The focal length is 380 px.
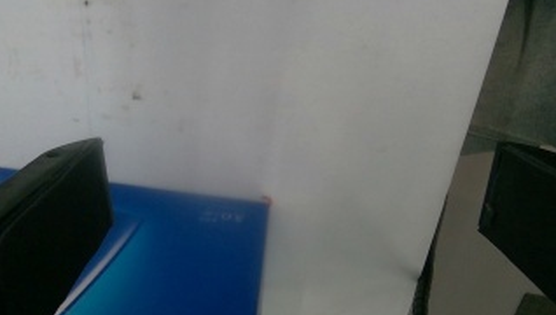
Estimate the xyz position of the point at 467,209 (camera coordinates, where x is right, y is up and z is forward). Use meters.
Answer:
(0.525, -0.142, 1.088)

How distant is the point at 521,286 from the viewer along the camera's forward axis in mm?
1193

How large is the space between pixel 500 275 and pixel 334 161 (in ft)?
3.676

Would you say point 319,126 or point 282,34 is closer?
point 282,34

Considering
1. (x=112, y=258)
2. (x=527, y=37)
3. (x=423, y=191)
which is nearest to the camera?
(x=112, y=258)

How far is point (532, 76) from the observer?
380 millimetres

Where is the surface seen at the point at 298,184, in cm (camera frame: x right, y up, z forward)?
(1.6, -2.2, 32.0)

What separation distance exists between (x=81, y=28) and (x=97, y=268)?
0.569 ft

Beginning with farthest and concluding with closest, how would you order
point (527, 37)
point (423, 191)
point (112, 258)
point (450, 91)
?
1. point (527, 37)
2. point (423, 191)
3. point (450, 91)
4. point (112, 258)

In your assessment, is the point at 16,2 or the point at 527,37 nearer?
the point at 16,2

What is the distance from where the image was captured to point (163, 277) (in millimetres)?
243

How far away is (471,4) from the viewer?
26.0 cm

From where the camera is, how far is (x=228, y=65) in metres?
0.281

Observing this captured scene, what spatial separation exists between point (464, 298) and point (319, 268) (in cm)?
106.9

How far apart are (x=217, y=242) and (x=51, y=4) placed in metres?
0.214

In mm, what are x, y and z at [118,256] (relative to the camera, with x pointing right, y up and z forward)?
(-109, -67, 255)

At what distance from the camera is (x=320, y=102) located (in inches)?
11.44

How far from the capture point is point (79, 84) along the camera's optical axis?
0.290 meters

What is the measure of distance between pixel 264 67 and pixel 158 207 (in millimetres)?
141

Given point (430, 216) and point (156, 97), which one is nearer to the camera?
point (156, 97)

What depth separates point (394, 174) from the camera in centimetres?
31.4

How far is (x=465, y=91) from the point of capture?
0.285 m

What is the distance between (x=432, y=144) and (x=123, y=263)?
24.3 cm
